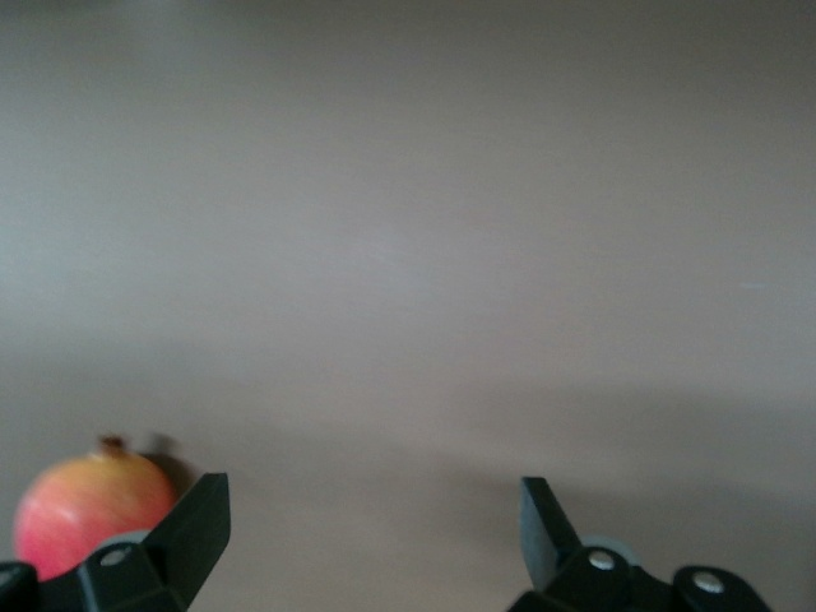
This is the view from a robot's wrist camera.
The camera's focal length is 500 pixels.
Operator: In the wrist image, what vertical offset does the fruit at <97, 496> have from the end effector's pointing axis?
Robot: 57 millimetres down
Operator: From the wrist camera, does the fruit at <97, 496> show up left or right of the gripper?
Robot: Left
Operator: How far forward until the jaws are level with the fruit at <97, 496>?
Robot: 103 millimetres
